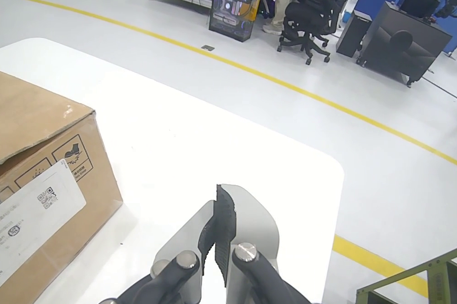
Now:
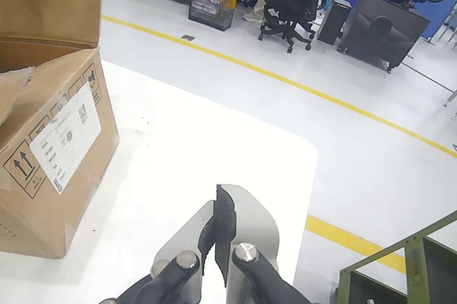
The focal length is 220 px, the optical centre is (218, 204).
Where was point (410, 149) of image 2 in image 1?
[429, 165]
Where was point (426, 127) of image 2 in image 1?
[446, 143]
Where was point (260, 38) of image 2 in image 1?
[279, 49]
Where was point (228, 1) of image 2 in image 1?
[248, 13]
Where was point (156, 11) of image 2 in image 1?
[177, 21]
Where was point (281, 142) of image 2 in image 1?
[306, 159]
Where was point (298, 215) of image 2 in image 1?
[325, 236]
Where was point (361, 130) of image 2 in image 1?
[379, 144]
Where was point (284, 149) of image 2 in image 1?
[310, 166]
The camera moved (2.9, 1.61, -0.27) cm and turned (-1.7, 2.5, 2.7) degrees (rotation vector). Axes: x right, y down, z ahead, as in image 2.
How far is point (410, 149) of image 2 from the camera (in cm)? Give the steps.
Same point in image 1: (429, 165)
Lens distortion: too large to triangulate
Estimated depth ≈ 174.1 cm
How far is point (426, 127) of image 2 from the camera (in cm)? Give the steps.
Same point in image 1: (446, 143)
Lens distortion: too large to triangulate
Estimated depth ≈ 201.6 cm
